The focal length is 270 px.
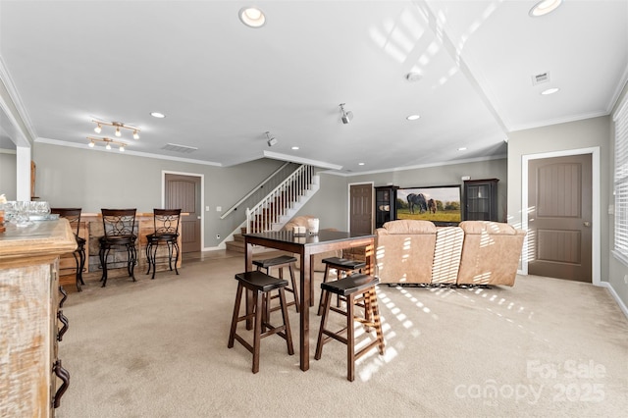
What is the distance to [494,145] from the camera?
5.70 metres

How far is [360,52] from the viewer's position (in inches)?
93.0

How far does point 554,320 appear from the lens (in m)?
2.63

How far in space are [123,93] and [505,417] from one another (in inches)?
170

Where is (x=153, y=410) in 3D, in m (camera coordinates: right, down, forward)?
(-0.86, 1.09, 1.45)

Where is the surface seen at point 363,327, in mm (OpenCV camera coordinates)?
(448, 1069, 2441)

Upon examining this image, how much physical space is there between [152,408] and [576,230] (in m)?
5.63

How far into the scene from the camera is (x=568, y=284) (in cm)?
395

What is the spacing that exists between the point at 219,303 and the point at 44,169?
15.6 feet

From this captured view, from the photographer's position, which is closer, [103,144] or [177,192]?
[103,144]

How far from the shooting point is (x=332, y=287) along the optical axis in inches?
71.4

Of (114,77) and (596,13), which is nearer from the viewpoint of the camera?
(596,13)

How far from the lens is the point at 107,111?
11.7 ft

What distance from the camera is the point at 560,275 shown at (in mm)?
4246

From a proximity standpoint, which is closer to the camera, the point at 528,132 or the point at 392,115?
the point at 392,115

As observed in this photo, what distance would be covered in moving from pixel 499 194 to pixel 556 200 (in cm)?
232

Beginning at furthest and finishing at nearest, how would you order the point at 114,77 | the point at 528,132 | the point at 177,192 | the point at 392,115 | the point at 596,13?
the point at 177,192 > the point at 528,132 > the point at 392,115 > the point at 114,77 > the point at 596,13

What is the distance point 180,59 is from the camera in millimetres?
2424

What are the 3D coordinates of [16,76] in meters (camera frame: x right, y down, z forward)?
(-2.94, -1.31, 2.66)

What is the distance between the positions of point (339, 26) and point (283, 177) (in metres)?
6.88

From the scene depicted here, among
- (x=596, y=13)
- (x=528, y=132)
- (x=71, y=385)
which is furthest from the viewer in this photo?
(x=528, y=132)

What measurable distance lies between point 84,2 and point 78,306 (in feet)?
9.52

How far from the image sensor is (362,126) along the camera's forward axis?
4348 millimetres
